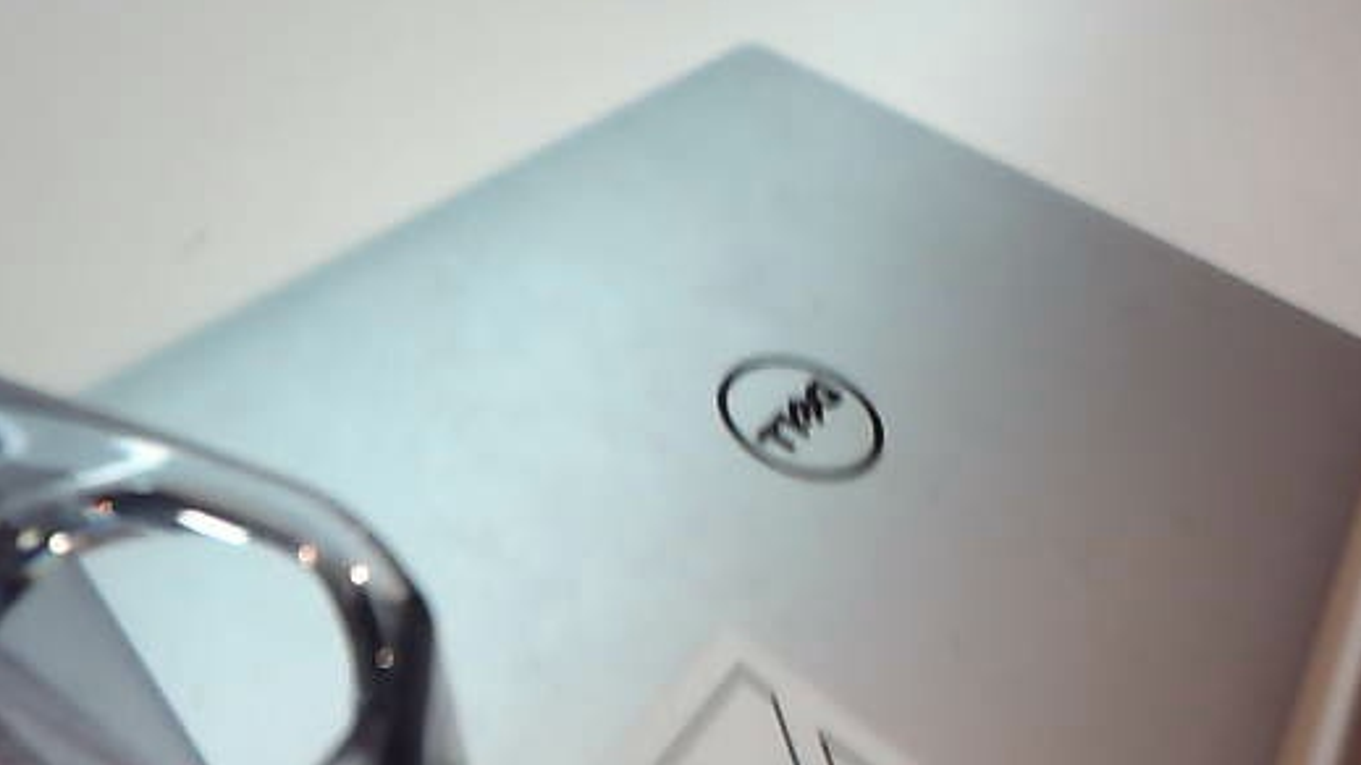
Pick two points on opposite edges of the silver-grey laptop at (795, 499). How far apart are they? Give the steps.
Actual size ≈ 22.8 cm
Endpoints: (322, 270), (1278, 733)
Apparent size = √((1278 - 322)² + (733 - 270)²) = 1062 px
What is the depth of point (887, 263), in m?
0.336
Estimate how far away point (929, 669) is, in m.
0.231
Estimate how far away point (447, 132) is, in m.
0.396
